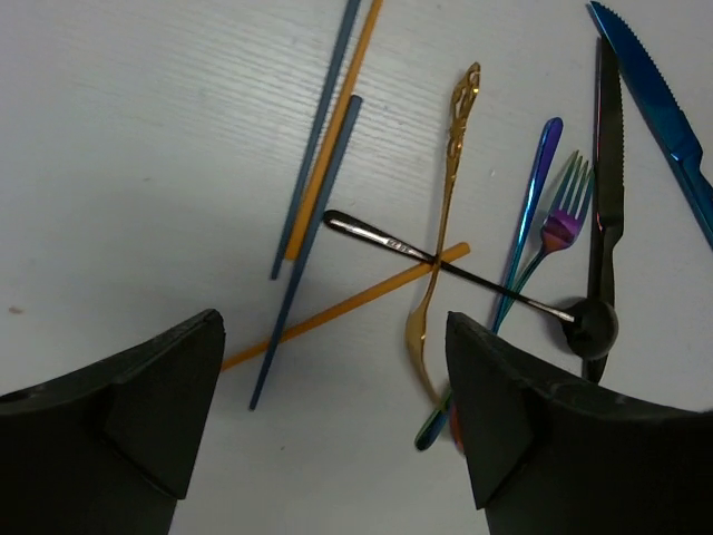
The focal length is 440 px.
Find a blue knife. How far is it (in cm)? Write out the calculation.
Position in the image: (666, 122)
Edges: (649, 126), (680, 110)
Span in pixels = √((680 − 649)² + (126 − 110)²) = 35 px
Actual span ≈ 2.1 cm
Depth = focal length × actual span ÷ span in pixels = 440 × 2.1 ÷ 35 = 26.4 cm
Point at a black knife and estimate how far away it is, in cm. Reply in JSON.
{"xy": [607, 222], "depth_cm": 27.1}
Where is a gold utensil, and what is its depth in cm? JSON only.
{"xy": [466, 88], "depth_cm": 23.7}
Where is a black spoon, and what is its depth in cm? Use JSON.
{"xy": [591, 323], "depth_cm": 27.1}
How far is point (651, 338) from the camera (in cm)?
29.9
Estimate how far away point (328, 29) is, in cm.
22.7
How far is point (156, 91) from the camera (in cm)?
22.2
